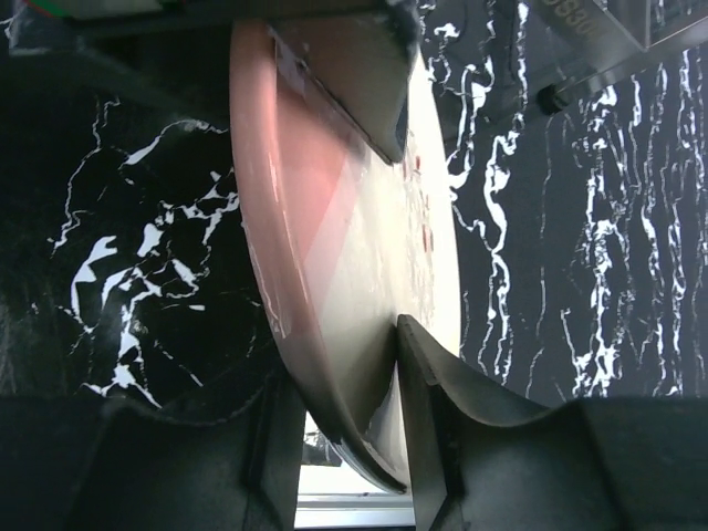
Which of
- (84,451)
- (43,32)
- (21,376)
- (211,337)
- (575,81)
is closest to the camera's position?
(84,451)

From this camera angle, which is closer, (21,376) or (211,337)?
(21,376)

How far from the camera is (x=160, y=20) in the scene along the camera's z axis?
67 millimetres

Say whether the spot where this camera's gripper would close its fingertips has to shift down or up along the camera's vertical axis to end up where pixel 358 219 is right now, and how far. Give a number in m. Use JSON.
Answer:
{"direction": "up", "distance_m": 0.033}

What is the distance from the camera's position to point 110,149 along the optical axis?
0.18 meters

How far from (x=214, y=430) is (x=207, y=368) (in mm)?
152

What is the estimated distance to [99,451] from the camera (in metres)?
0.04

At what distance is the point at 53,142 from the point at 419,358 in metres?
0.17

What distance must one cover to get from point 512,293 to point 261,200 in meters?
0.26

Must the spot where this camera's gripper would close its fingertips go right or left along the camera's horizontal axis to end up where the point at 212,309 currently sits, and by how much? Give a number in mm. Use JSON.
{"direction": "left", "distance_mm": 65}

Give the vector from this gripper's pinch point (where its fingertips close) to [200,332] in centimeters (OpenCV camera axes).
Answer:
(-6.9, 0.8, 4.4)

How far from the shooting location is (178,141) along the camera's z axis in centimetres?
19.7

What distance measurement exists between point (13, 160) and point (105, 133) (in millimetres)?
34

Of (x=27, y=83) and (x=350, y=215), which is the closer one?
(x=350, y=215)

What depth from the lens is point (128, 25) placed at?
0.07 metres

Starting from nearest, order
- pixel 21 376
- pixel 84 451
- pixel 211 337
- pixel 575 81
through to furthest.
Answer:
pixel 84 451 < pixel 21 376 < pixel 211 337 < pixel 575 81

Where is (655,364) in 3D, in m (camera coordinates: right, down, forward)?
(0.279, 0.089, 0.403)

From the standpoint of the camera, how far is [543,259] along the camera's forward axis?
32.9cm

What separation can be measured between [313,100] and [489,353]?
236 millimetres

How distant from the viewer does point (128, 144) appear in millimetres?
186

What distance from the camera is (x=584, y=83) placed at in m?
0.33

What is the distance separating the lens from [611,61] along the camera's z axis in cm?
29.9

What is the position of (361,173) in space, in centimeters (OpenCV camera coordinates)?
(0.1, -2.7, 12.2)

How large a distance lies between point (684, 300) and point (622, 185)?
15.1cm

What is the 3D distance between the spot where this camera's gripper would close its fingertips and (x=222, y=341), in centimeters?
7.9

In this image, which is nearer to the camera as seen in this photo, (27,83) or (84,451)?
(84,451)

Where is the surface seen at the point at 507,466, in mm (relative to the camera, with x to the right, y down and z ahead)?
(17, 23, 50)
